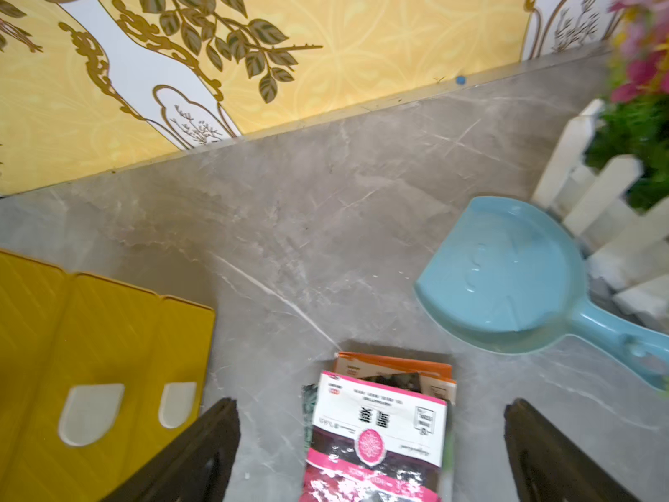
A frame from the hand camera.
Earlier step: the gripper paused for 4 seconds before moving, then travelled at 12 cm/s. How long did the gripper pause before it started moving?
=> 4 seconds
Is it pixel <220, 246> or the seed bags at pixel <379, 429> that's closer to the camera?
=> The seed bags at pixel <379, 429>.
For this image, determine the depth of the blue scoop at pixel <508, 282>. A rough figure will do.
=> 262 mm.
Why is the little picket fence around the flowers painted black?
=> The little picket fence is actually white, not black.
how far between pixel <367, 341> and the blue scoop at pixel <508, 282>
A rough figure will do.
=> 151 mm.
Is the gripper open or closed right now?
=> It's open.
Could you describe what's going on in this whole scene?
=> A gripper is poised above a grey marbled surface, with a small stack of printed packets between its dark fingers. A light blue scoop-like item lies to the right beside flowers in a white picket-fence planter, and a yellow object with white patches is on the left. Behind them is a yellow patterned backdrop with leafy branches.
